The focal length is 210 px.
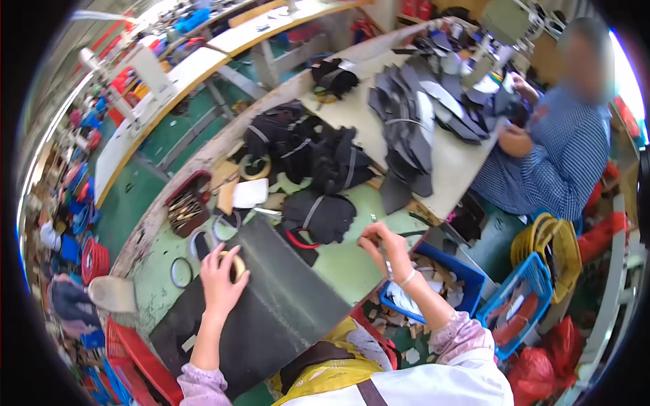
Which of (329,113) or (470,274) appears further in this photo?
(470,274)

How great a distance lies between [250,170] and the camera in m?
0.51

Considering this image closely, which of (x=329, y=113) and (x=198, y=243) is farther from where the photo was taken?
(x=329, y=113)

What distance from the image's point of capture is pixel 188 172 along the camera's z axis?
45.8 cm

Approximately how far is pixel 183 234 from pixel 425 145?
2.134 feet

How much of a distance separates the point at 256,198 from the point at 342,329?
428mm

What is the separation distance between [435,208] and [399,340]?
3.129 ft

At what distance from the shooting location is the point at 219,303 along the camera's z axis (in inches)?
12.17

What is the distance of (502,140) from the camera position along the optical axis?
0.51 m

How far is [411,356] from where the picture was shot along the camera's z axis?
2.995 feet

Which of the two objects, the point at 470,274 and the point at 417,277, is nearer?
the point at 417,277

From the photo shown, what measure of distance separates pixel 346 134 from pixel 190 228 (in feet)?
1.51

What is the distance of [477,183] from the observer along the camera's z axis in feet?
2.29

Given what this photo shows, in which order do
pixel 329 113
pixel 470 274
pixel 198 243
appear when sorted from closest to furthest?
1. pixel 198 243
2. pixel 329 113
3. pixel 470 274

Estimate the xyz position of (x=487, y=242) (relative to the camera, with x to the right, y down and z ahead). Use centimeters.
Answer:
(102.2, 31.1, 111.4)

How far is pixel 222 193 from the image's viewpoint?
0.48 metres

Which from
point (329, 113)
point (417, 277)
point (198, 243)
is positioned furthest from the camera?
point (329, 113)

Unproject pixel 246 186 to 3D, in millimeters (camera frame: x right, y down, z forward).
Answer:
(-222, -26, 483)

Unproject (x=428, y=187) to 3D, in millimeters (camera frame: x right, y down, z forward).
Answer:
(212, -21, 447)

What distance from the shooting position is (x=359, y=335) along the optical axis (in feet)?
1.64

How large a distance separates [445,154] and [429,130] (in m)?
0.09

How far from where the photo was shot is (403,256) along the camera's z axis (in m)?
0.36

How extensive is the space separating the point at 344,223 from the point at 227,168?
1.139 ft
